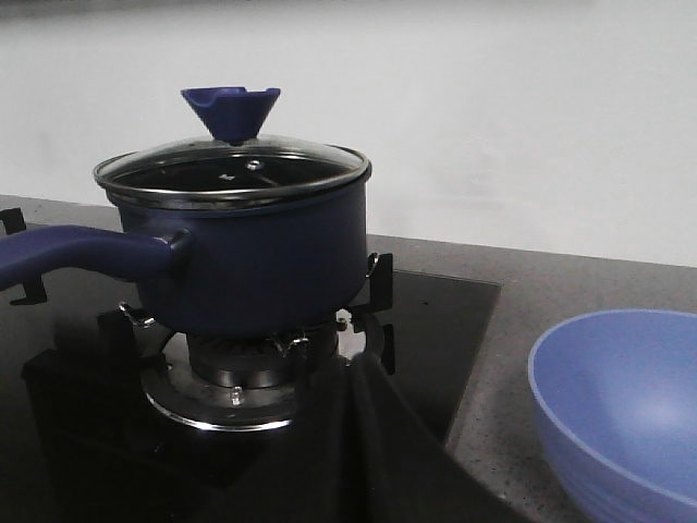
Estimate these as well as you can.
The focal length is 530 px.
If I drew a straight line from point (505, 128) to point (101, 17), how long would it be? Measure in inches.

Estimated: 20.7 inches.

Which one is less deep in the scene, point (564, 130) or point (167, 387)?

Looks like point (167, 387).

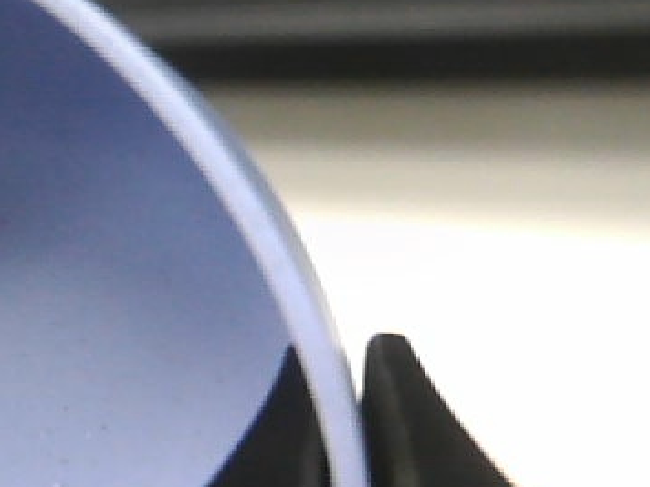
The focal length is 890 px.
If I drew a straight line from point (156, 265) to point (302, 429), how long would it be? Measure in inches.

Estimated: 2.4 inches.

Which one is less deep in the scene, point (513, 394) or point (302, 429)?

Looks like point (302, 429).

